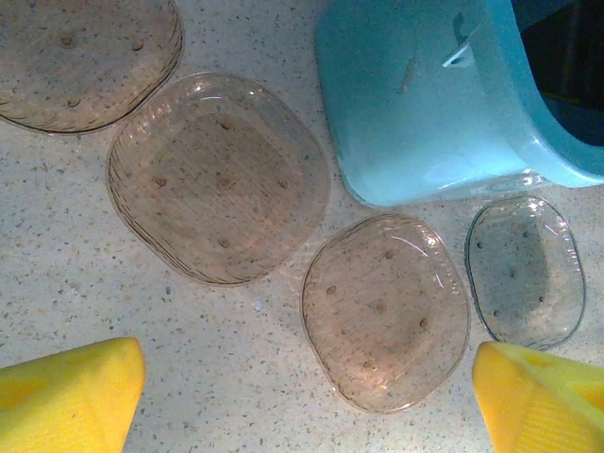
Sideways adjustment for the plastic bin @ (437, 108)?
A) 0.064 m to the left B) 0.064 m to the right
Answer:
B) 0.064 m to the right
Measure how far the translucent ribbed plate @ (384, 301) is from the gripper's fingertips.
A) 0.225 m B) 0.138 m
Answer:
A) 0.225 m
How much more must the gripper move forward for its fingers to be level with the round plate @ (219, 175)?
A) 0.116 m B) 0.194 m
Answer:
B) 0.194 m
For the round plate @ (219, 175), what's the left/right correction for the gripper?
A) 0.067 m to the left B) 0.067 m to the right
Answer:
A) 0.067 m to the left
Would the plastic bin remain out ahead of the end effector after it moves 0.2 m forward?
A) No B) Yes
Answer:
A) No
